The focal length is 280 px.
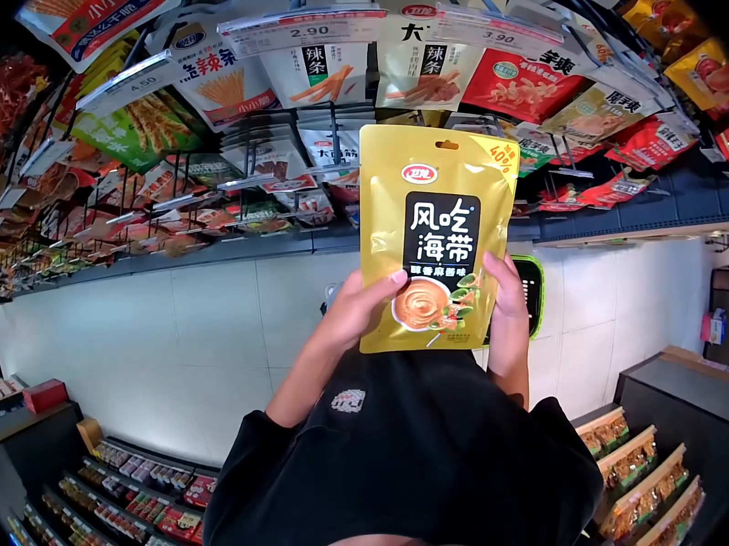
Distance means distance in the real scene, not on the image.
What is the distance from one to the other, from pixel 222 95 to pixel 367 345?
16.00 inches

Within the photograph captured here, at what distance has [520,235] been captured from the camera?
1447 mm

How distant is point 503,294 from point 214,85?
0.462 m

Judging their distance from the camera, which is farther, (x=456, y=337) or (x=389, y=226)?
(x=456, y=337)

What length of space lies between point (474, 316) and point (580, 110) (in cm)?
39.3

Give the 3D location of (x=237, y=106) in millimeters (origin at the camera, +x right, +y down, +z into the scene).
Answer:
(-193, -260, 348)

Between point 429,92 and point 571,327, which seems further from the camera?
point 571,327

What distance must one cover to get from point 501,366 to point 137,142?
651mm

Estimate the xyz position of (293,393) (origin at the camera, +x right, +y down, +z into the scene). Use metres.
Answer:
(-0.093, 0.159, 0.339)

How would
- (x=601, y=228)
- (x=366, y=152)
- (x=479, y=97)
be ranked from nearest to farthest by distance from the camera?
(x=366, y=152) → (x=479, y=97) → (x=601, y=228)

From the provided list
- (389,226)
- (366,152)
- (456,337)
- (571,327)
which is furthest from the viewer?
(571,327)

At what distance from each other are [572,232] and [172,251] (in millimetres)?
1850

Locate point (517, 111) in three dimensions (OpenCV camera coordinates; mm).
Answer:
(274, -289, 387)

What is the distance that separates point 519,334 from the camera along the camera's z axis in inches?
13.20

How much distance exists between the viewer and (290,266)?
4.192ft

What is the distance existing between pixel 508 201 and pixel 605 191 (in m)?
0.780

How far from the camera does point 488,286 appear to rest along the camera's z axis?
31.4 centimetres

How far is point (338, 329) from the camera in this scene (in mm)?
296

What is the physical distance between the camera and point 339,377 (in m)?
0.354

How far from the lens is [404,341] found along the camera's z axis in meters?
0.343

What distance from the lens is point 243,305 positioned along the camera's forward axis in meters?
1.322

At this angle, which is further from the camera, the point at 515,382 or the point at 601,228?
the point at 601,228

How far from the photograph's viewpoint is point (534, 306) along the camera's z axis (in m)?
1.061
